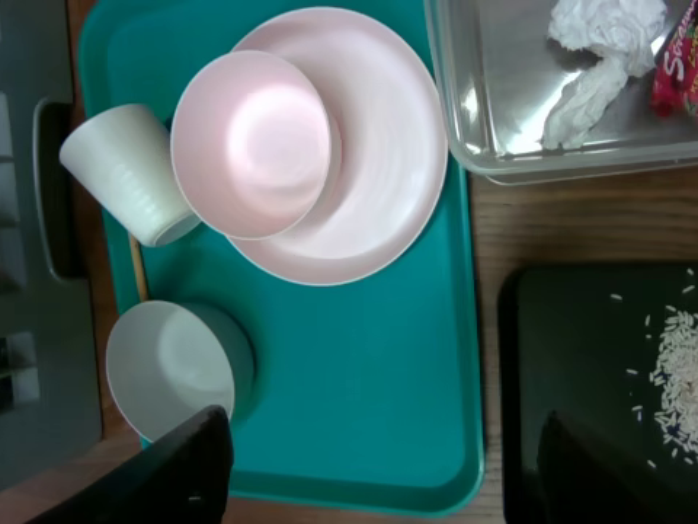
Q: so is the teal tray located at (359,434) left of the tool tip or what
Reply YES or NO.
A: YES
Q: What's the horizontal offset of the black tray located at (572,332) from the tool tip in this view? Report lengths in centimeters. Reply in plain English.
A: 12.3 centimetres right to line up with the black tray located at (572,332).
Q: Still short of the teal tray located at (359,434) after the jaws advance 50 centimetres straight ahead? Reply YES or NO.
A: NO
Q: what depth is the black tray located at (572,332) at
Report lengths in centimeters. Tell me briefly.
A: Approximately 31.0 centimetres.
